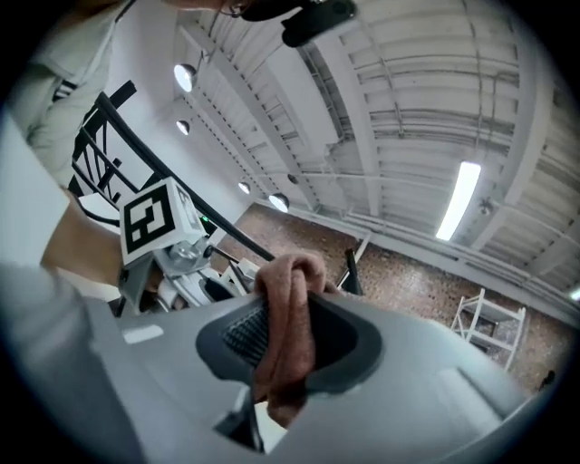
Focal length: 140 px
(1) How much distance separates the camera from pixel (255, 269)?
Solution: about 98.7 cm
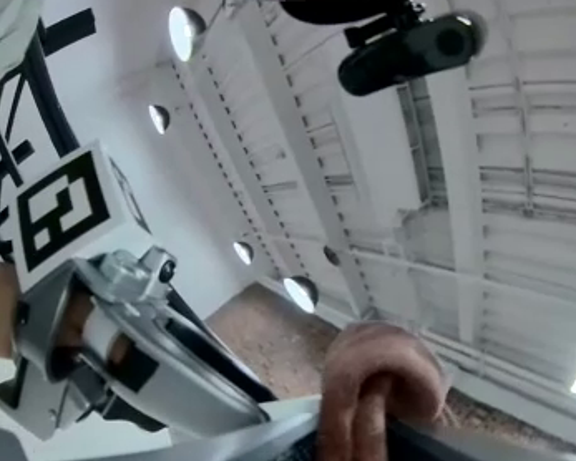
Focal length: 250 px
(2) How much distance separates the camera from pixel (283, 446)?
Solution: about 6.2 cm
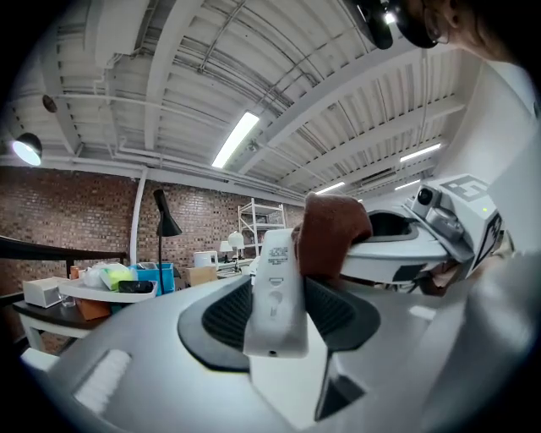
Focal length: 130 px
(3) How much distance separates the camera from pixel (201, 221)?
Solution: about 243.8 cm
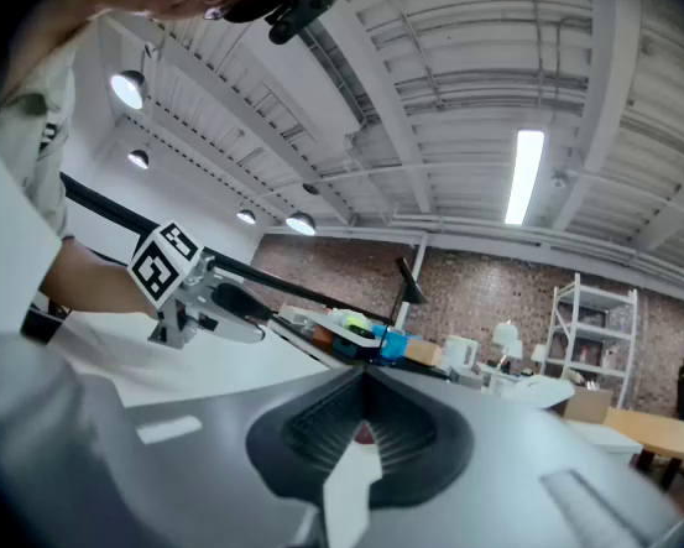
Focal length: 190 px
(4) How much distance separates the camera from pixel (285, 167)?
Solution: about 344.0 cm
